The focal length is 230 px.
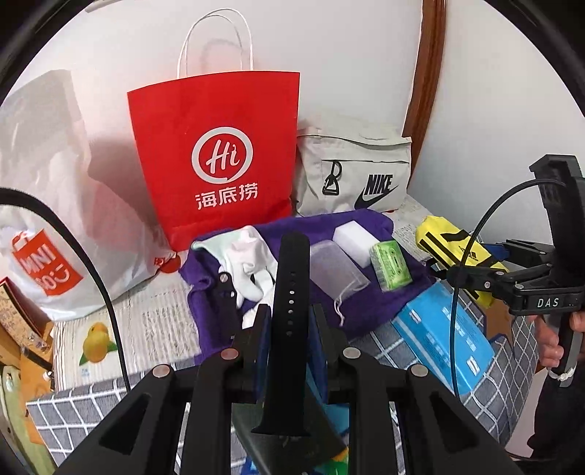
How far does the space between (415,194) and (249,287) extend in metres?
0.705

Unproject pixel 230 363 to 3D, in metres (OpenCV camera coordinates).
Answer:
(-0.021, 0.040, 0.073)

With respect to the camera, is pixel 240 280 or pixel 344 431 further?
pixel 240 280

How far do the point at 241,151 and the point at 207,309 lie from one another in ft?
0.699

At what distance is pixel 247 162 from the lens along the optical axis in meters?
0.297

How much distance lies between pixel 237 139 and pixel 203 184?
0.080 meters

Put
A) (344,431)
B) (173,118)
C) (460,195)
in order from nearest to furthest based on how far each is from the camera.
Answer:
(344,431), (173,118), (460,195)

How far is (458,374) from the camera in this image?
18.5 centimetres

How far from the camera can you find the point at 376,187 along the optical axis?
16.61 inches

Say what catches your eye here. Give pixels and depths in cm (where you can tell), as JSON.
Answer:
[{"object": "blue box", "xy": [444, 336], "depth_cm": 21.8}, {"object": "white sponge block", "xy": [355, 237], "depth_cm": 36.8}, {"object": "clear drawstring pouch", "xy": [335, 268]}, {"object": "purple cloth", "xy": [366, 307], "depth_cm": 30.5}, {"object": "white Miniso plastic bag", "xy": [44, 226]}, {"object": "grey Nike bag", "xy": [355, 171], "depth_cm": 39.0}]

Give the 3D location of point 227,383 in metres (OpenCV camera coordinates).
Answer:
(-0.021, 0.046, 0.068)

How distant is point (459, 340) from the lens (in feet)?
0.689

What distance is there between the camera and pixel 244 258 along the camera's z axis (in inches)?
11.59

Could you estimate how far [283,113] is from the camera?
26.6cm

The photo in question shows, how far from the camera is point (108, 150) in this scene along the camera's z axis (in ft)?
0.890

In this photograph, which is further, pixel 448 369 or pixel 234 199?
pixel 234 199

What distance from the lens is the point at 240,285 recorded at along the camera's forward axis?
0.910ft

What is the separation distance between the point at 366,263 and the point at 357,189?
0.146m
